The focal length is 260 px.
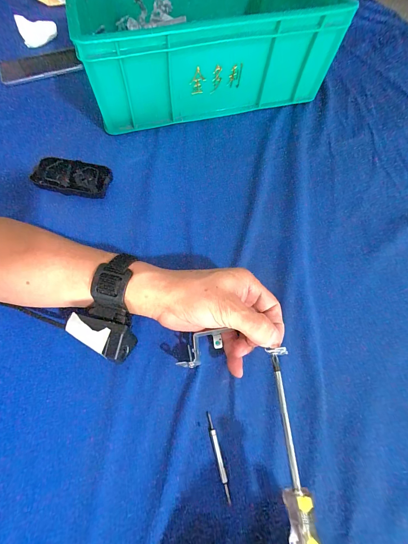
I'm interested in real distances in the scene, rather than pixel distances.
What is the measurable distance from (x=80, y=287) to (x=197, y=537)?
243mm

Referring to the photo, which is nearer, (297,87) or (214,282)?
(214,282)

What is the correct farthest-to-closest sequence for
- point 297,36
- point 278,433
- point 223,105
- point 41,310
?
point 223,105 → point 297,36 → point 41,310 → point 278,433

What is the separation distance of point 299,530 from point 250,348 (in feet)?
0.400

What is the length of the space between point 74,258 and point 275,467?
0.901ft

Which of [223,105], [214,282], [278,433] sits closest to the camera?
[214,282]

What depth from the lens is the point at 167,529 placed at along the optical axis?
0.861ft

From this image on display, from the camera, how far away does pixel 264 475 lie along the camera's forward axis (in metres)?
0.262

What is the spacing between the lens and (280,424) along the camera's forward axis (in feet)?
0.903

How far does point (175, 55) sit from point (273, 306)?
357 mm

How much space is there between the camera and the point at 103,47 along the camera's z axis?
28.6cm

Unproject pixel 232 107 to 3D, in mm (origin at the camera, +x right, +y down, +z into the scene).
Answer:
(51, -299, 432)

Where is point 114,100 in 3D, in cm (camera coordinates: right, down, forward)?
(-14.0, -27.0, 36.5)

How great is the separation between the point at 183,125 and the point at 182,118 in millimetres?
12

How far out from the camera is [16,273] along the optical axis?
257 mm

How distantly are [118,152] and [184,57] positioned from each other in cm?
19.9

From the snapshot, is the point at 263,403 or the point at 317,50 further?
the point at 317,50

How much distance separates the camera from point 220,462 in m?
0.267

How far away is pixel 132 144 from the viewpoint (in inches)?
17.11

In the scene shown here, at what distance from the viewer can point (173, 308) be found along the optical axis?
0.804 ft

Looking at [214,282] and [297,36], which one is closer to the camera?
[214,282]

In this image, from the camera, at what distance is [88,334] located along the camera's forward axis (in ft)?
0.833

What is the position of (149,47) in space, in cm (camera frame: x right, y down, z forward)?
(-7.3, -29.9, 30.2)
